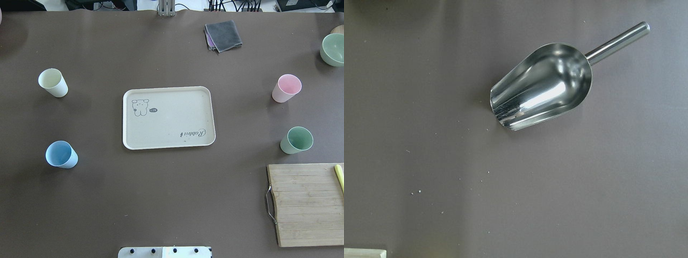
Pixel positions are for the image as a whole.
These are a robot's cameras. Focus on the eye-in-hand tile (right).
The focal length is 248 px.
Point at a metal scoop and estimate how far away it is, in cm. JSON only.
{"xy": [543, 88], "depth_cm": 35.4}
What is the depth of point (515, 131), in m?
0.372
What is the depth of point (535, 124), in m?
0.374
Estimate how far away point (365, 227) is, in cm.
35.2
